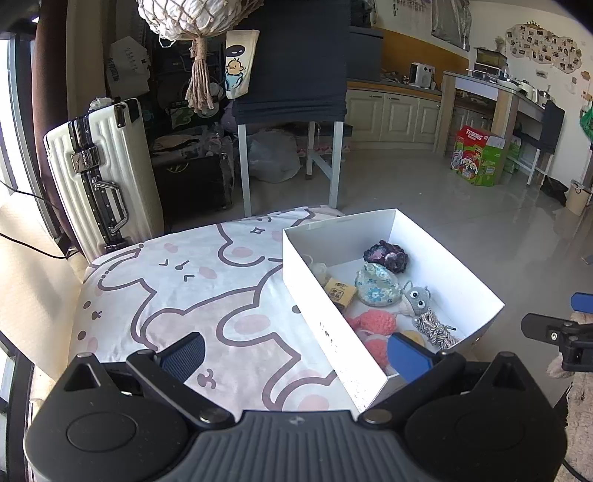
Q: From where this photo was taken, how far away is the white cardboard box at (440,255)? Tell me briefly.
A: Maybe 46.7cm.
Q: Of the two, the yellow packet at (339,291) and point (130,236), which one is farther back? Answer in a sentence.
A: Point (130,236) is further.
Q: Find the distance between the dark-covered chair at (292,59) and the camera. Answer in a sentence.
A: The depth is 65.9cm.
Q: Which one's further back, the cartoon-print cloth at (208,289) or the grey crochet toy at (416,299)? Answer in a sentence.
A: The cartoon-print cloth is the more distant one.
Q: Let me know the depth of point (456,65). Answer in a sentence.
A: It's roughly 197.6cm from the lens.
